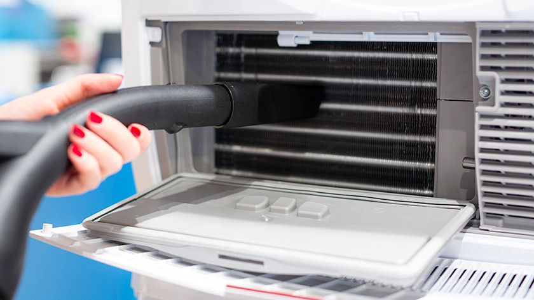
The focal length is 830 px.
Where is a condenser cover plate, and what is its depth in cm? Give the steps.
Position in the image: (287, 228)
Endpoints: (89, 218), (452, 234)
Apparent size = sqrt((452 - 89)^2 + (234 - 218)^2) = 363 px
Actual size ≈ 31.0 cm
Distance from the camera = focal length * actual size / apparent size = 830 * 31.0 / 363 = 70.9 cm
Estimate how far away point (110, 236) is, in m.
0.728
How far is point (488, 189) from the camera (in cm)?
72.7
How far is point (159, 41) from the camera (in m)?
0.832
